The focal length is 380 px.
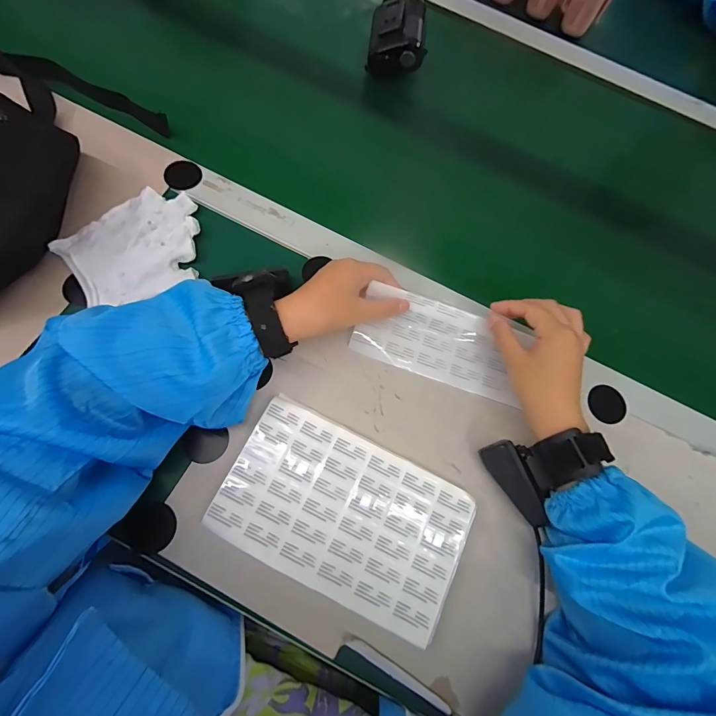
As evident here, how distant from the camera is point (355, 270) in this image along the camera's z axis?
1.084 ft

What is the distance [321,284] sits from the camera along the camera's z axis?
0.32 meters

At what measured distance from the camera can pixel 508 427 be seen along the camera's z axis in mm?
340

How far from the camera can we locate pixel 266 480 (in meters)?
0.31

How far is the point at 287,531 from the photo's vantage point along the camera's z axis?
0.30m

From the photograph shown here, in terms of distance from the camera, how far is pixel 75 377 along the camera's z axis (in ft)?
0.88

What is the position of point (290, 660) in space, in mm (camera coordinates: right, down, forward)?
(-55, 245, 309)

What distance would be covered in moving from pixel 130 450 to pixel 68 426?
0.04 metres

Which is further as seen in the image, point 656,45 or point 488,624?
point 656,45

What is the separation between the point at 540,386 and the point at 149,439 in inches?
11.90

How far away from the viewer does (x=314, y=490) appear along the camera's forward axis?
31.3 cm

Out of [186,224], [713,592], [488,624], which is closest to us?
[713,592]

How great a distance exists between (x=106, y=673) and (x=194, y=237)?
33.7 centimetres

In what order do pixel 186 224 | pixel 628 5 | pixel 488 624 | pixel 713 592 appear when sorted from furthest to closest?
1. pixel 628 5
2. pixel 186 224
3. pixel 488 624
4. pixel 713 592

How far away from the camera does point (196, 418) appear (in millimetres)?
291

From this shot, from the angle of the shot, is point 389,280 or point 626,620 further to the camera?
point 389,280

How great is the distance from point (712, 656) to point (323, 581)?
0.24 m

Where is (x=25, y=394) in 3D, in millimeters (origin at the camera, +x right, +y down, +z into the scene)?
(-214, 23, 245)

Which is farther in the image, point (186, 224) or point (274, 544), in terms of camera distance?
point (186, 224)

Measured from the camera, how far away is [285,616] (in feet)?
0.98

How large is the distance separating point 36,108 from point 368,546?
0.55 meters

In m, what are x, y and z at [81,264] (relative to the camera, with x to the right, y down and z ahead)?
(-0.261, -0.089, 0.361)

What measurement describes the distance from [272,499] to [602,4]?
0.75 meters
